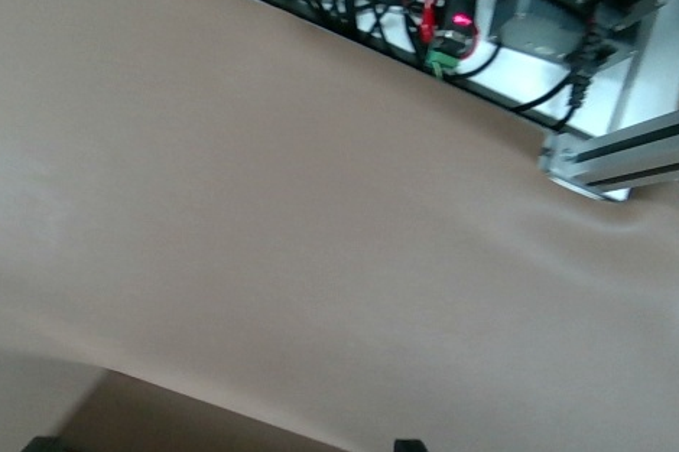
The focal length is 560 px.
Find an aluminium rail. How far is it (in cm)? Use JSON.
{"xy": [649, 149], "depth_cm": 40.6}
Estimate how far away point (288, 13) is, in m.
0.51
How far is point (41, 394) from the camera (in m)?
0.47
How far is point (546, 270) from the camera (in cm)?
53.3
